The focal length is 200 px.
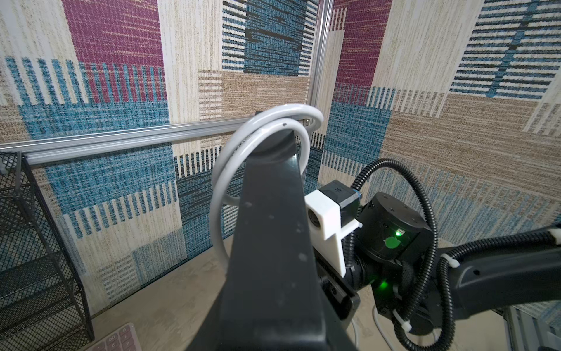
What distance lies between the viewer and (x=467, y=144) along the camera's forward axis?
525mm

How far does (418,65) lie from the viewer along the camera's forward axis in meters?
0.557

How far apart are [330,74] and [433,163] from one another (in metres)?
0.441

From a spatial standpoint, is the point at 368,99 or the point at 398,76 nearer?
the point at 398,76

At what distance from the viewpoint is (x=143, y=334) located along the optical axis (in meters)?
0.419

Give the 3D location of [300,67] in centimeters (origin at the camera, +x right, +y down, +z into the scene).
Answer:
(10.5, -34.7, 70.5)

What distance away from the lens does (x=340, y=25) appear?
67.7 cm

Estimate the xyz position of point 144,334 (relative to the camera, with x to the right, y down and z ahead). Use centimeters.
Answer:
(-27.1, 32.9, 41.9)

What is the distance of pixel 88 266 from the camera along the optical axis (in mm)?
399

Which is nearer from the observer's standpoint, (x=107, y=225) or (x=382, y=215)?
(x=382, y=215)

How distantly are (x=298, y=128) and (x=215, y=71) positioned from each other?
1.456 ft

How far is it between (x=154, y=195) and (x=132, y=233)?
9.2 centimetres

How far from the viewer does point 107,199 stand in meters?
0.392

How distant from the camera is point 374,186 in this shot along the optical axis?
0.728 m

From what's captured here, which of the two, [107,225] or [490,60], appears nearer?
[107,225]

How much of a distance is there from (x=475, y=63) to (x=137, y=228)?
0.894 meters

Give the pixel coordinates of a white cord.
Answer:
[243,145]

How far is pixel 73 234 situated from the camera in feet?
1.192
